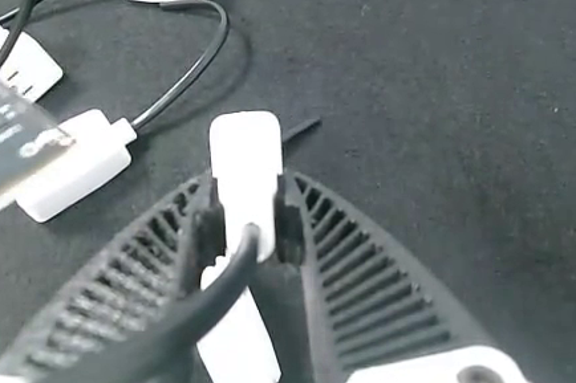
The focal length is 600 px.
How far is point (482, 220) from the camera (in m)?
0.226
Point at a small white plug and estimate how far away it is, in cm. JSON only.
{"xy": [98, 155], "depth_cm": 25.6}
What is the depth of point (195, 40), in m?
0.309
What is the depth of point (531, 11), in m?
0.280
